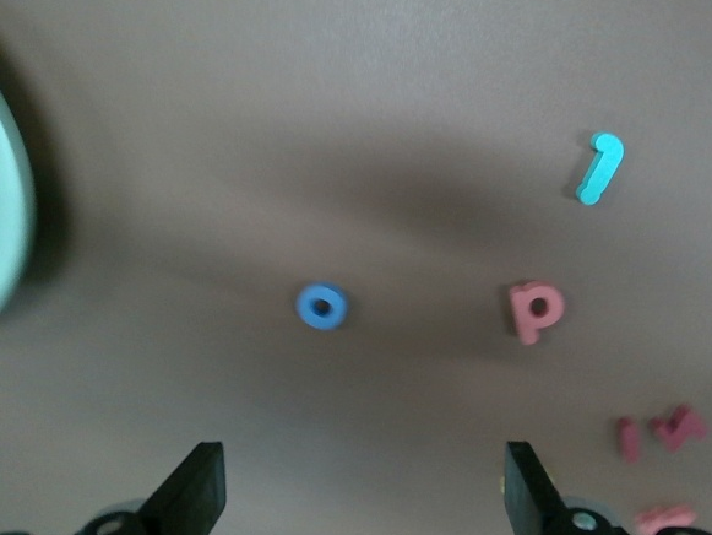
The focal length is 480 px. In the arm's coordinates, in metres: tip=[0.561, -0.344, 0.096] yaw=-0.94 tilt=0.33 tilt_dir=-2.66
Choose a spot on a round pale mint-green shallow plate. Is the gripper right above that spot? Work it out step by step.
Round pale mint-green shallow plate: pixel (17, 198)
Going straight down, the gripper lands at: (385, 310)
Gap right in the picture ≈ -0.163 m
Gap up in the picture ≈ 0.071 m
Picture right, in the arm's axes = (cos(yaw), sin(yaw)) = (cos(-0.94), sin(-0.94)) = (0.590, -0.808)
Picture up, in the arm's axes = (-sin(yaw), cos(yaw)) = (0.808, 0.590)
Move = gap right × picture right + gap up × picture up = -0.163 × (0.590, -0.808) + 0.071 × (0.808, 0.590) = (-0.039, 0.174) m
New position = tip + move = (0.561, -0.344) + (-0.039, 0.174) = (0.522, -0.170) m
Distance to move = √((-0.039)² + 0.174²) = 0.178 m
Lined up (within 0.02 m)? 0.178 ≥ 0.02, so no
